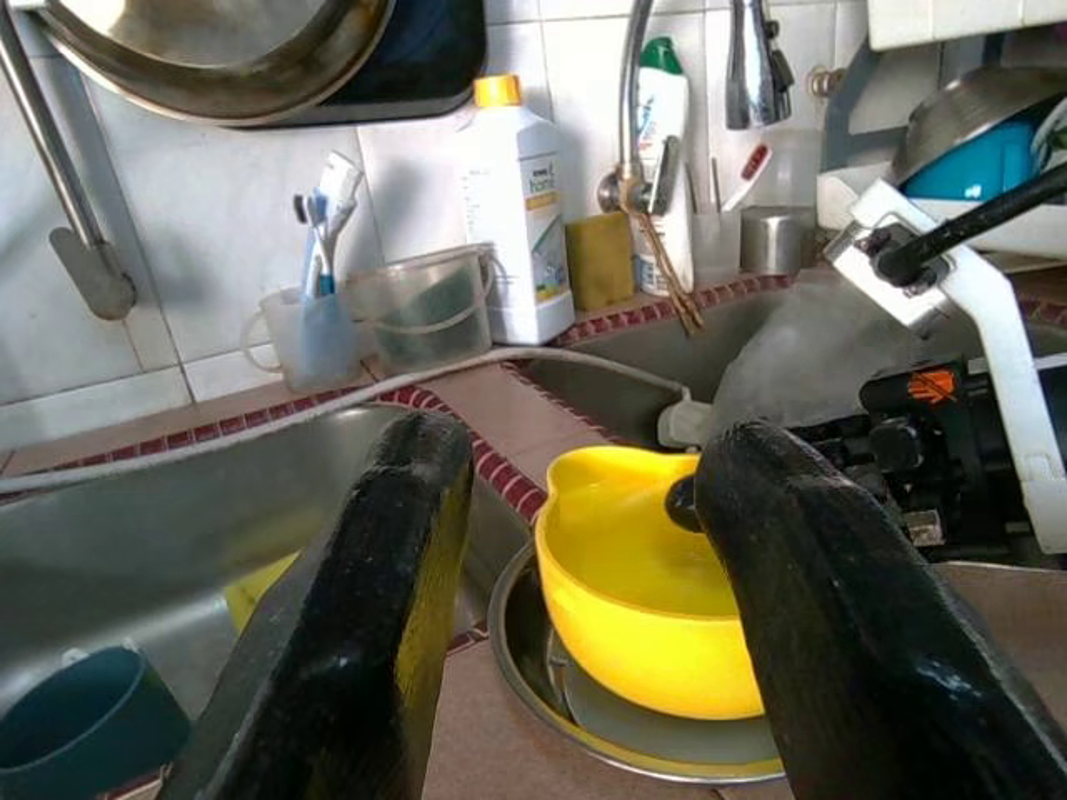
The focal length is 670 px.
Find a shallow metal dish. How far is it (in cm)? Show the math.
Pixel: (227, 62)
Edge pixels: (74, 62), (362, 62)
Apparent size = 362 - 74 = 288 px
True size ≈ 20.1 cm
Depth = focal length × true size / apparent size = 670 × 20.1 / 288 = 46.8 cm
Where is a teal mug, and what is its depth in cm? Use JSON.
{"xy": [102, 724], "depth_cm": 34.8}
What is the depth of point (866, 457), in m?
0.216
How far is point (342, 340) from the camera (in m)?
0.573
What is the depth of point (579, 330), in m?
0.661
